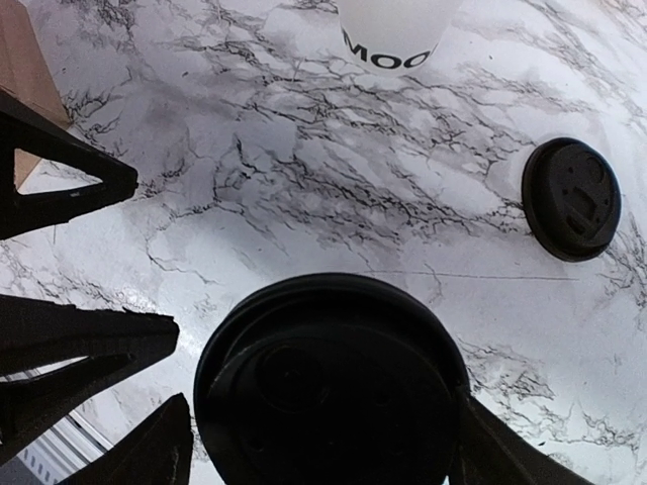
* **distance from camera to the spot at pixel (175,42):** 23.5 centimetres.
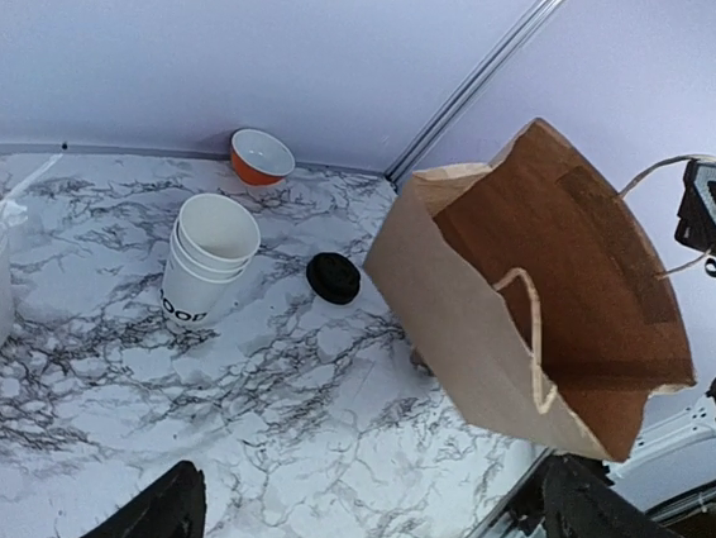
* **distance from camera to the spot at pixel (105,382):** 37.8 centimetres.
